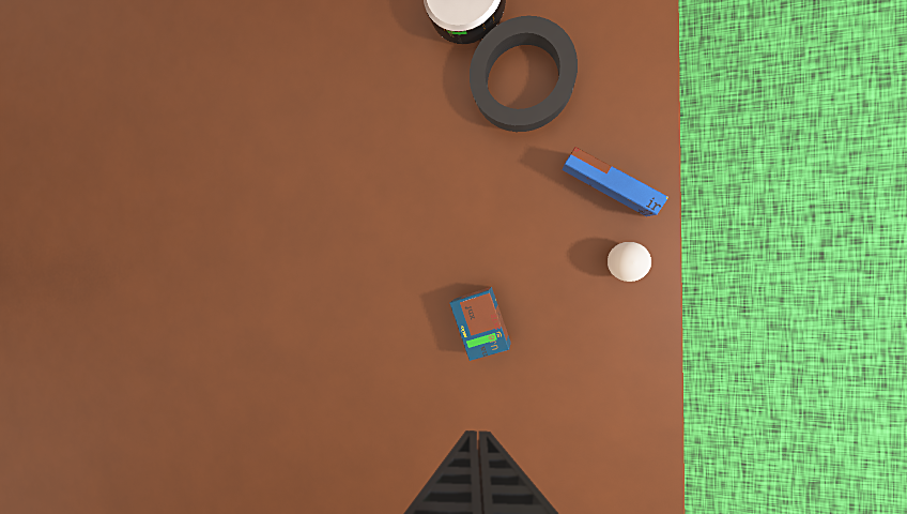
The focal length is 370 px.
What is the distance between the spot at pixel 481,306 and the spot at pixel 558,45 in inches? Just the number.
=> 10.9
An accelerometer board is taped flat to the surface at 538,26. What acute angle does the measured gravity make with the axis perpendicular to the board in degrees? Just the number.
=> 0
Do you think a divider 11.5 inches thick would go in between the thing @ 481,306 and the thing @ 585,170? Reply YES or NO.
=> NO.
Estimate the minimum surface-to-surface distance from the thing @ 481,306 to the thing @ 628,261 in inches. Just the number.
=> 4.8
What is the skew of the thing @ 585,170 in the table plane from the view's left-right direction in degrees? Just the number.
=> 31
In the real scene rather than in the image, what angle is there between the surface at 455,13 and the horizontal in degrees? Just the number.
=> 0
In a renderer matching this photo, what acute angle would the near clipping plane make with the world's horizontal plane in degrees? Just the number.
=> 12
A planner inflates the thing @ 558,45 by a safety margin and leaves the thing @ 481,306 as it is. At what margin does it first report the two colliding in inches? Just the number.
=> 6.8
